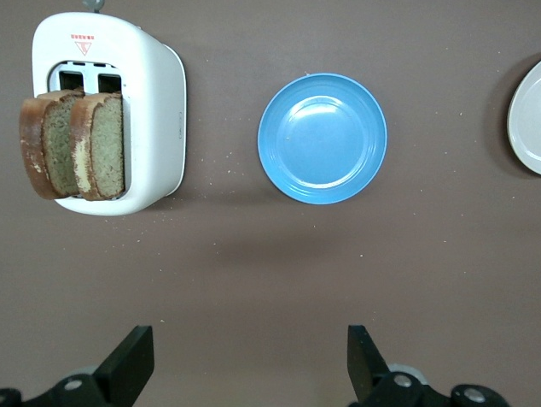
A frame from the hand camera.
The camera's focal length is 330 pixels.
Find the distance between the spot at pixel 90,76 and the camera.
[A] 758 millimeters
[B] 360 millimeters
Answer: B
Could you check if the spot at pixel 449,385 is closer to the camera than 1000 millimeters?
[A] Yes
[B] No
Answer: A
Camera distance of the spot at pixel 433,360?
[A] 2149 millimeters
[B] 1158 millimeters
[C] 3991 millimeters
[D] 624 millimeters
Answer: D
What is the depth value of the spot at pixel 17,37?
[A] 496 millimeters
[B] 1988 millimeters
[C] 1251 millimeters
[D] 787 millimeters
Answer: A
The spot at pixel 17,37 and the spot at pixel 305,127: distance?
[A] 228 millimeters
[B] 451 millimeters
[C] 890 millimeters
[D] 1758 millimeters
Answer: B
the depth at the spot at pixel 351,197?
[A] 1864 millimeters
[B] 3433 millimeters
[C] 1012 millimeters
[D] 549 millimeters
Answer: D
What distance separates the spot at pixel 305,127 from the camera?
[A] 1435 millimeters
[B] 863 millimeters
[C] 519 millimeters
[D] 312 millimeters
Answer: C
